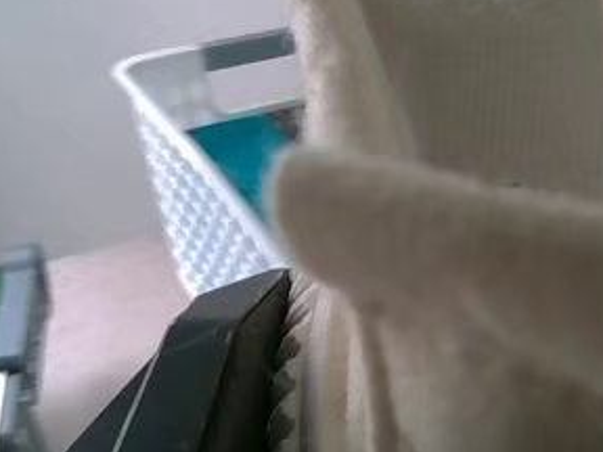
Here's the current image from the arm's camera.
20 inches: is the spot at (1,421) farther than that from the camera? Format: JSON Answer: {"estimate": false}
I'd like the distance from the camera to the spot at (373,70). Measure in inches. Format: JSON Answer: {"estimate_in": 3.3}
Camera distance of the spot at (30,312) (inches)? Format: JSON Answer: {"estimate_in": 13.1}
